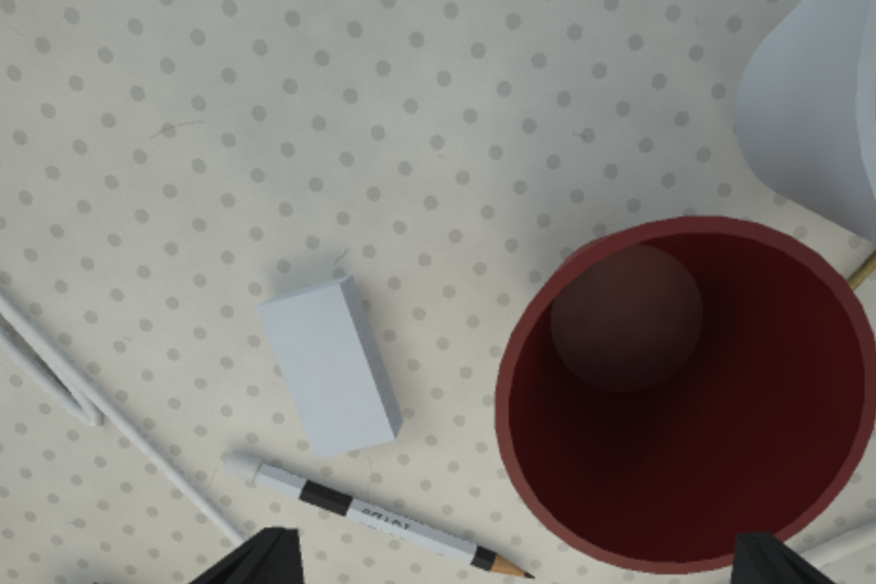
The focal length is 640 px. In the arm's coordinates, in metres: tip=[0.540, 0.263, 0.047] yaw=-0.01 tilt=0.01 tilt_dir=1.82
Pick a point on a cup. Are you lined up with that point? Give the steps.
Cup: at (686, 392)
Spot straight below the gripper: (520, 387)
Offset right in the image ≈ 0.052 m
Offset up in the image ≈ 0.006 m
Image right, in the arm's axes = (cos(yaw), sin(yaw)) = (cos(-0.01), sin(-0.01)) = (1.000, -0.010)
Image up, in the arm's axes = (-sin(yaw), cos(yaw)) = (0.010, 1.000)
Move = offset right × image right + offset up × image up = 0.052 × (1.000, -0.010) + 0.006 × (0.010, 1.000) = (0.052, 0.005) m
New position = tip + move = (0.540, 0.263) + (0.052, 0.005) = (0.592, 0.268) m
Length of the move = √(0.052² + 0.005²) = 0.052 m
Lined up (within 0.02 m)? 0.052 ≥ 0.02, so no
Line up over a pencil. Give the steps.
Pencil: at (368, 515)
Spot straight below the gripper: (520, 387)
Offset right in the image ≈ -0.053 m
Offset up in the image ≈ -0.045 m
Image right, in the arm's axes = (cos(yaw), sin(yaw)) = (cos(-0.01), sin(-0.01)) = (1.000, -0.010)
Image up, in the arm's axes = (-sin(yaw), cos(yaw)) = (0.010, 1.000)
Move = offset right × image right + offset up × image up = -0.053 × (1.000, -0.010) + (-0.045) × (0.010, 1.000) = (-0.053, -0.044) m
New position = tip + move = (0.540, 0.263) + (-0.053, -0.044) = (0.487, 0.219) m
Length of the move = √((-0.053)² + (-0.044)²) = 0.069 m
Lined up before moving (within 0.02 m)? 0.069 ≥ 0.02, so no
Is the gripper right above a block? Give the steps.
Block: at (332, 366)
Spot straight below the gripper: (520, 387)
Offset right in the image ≈ -0.057 m
Offset up in the image ≈ 0.012 m
Image right, in the arm's axes = (cos(yaw), sin(yaw)) = (cos(-0.01), sin(-0.01)) = (1.000, -0.010)
Image up, in the arm's axes = (-sin(yaw), cos(yaw)) = (0.010, 1.000)
Move = offset right × image right + offset up × image up = -0.057 × (1.000, -0.010) + 0.012 × (0.010, 1.000) = (-0.057, 0.013) m
New position = tip + move = (0.540, 0.263) + (-0.057, 0.013) = (0.483, 0.276) m
Length of the move = √((-0.057)² + 0.013²) = 0.058 m
Lined up (within 0.02 m)? 0.058 ≥ 0.02, so no
